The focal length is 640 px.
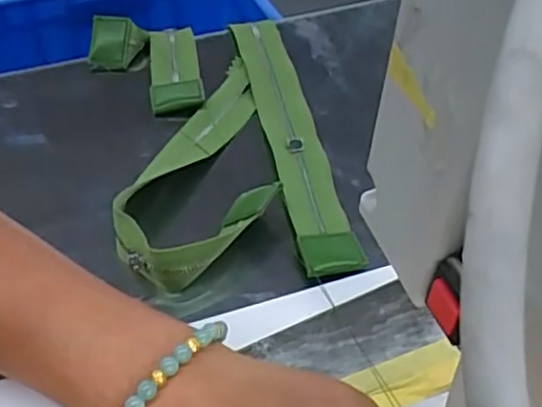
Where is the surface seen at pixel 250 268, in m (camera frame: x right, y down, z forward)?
(-0.012, 0.037, 0.363)

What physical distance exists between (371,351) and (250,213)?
0.095 meters

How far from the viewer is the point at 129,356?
25.7cm

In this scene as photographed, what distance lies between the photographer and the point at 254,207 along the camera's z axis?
0.346 m

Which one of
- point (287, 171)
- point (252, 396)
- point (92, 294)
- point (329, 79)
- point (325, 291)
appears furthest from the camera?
point (329, 79)

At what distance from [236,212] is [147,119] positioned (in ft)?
0.348

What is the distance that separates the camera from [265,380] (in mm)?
248

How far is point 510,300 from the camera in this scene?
82mm

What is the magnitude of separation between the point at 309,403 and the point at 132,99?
0.862 ft

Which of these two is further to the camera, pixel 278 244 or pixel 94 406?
pixel 278 244

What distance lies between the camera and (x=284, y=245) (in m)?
0.362

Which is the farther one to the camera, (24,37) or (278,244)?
(24,37)

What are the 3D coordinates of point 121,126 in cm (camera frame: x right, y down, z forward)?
(-9.4, -4.9, 41.2)

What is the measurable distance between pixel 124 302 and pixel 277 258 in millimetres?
107

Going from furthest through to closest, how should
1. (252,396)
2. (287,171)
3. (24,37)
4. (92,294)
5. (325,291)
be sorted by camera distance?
1. (24,37)
2. (287,171)
3. (325,291)
4. (92,294)
5. (252,396)

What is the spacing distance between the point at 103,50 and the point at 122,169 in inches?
4.17

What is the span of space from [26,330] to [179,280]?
3.28 inches

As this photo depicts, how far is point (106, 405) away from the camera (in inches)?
10.01

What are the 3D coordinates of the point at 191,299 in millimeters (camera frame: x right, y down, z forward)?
(-42, 52, 345)

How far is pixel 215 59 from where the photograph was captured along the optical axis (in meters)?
0.458

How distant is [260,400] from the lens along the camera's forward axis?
240 mm

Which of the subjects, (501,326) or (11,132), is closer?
(501,326)

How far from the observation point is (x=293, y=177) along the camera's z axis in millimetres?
381
